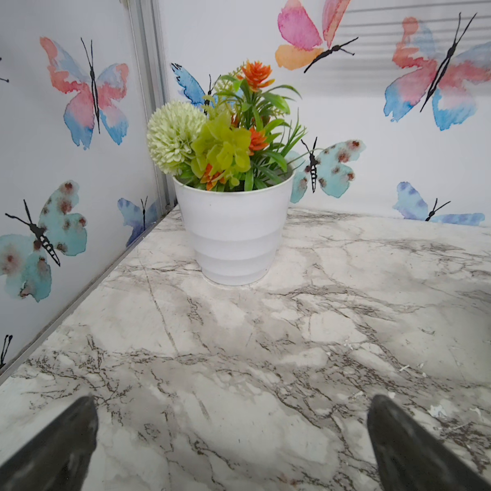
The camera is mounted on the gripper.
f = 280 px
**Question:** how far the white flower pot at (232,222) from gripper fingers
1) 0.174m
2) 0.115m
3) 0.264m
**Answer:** 1)

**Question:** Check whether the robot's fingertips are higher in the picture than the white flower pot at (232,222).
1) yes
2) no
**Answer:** 2)

